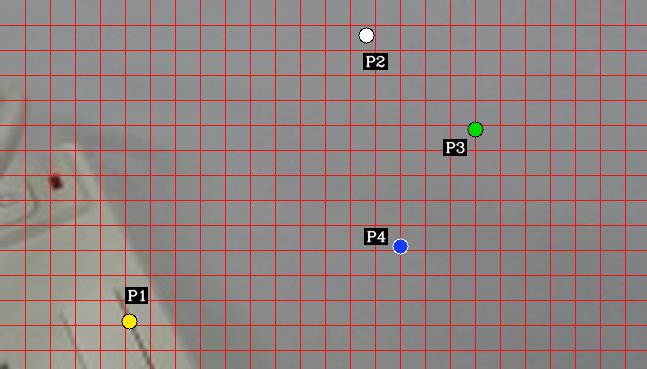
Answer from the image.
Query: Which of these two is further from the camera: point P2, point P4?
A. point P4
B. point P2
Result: B
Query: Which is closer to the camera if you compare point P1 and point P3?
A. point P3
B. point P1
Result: B
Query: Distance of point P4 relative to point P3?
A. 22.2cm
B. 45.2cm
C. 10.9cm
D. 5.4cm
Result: D
